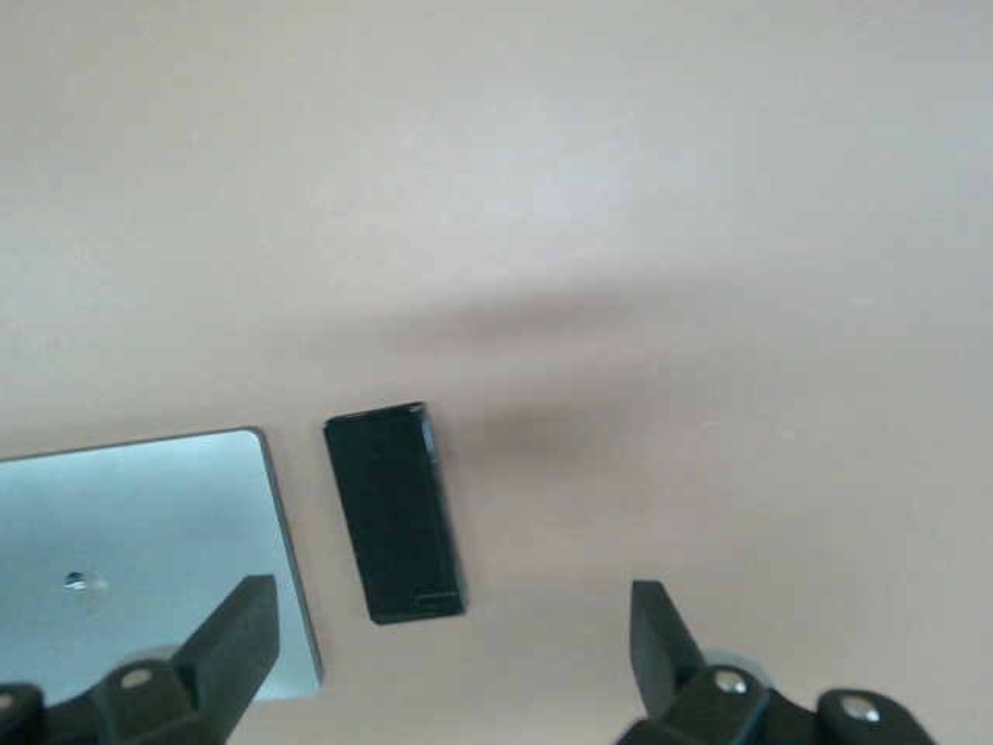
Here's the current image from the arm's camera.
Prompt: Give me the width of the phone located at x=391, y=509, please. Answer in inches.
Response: 2.9 in

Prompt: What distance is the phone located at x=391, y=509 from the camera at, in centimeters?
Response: 41.8 cm

